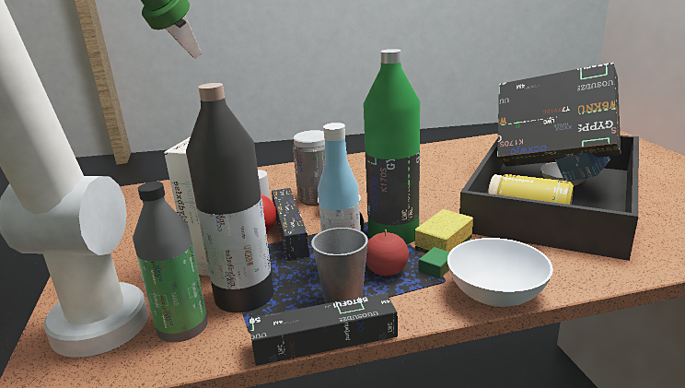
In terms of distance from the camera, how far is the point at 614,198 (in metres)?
0.99

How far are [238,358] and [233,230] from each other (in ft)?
0.53

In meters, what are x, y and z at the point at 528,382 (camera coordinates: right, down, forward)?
(0.569, 0.577, 1.619)

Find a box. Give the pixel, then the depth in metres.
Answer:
(290, 225), 0.865 metres

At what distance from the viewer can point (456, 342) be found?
0.69m

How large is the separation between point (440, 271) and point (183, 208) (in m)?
0.40

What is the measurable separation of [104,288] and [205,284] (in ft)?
0.55

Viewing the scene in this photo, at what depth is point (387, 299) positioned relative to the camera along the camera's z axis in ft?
2.23

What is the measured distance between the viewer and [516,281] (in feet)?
2.50

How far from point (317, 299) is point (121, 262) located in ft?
1.20

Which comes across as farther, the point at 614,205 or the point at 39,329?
the point at 614,205

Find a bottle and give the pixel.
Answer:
(392, 151)

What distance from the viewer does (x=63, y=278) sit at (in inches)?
25.30

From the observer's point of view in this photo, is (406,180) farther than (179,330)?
Yes

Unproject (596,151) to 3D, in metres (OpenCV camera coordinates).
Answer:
(0.453, -0.075, 0.953)

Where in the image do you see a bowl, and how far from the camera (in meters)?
[499,271], 0.782 meters

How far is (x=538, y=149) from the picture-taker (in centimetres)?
98.3

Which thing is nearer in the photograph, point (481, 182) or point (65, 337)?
point (65, 337)

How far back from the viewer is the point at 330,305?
0.68 m

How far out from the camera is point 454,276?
0.71 metres
